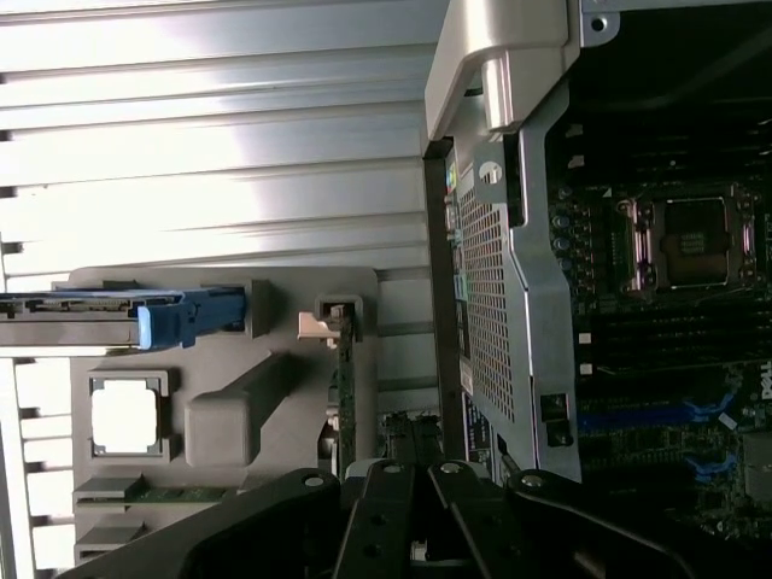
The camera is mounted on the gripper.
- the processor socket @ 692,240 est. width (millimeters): 85
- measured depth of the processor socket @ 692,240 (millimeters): 320
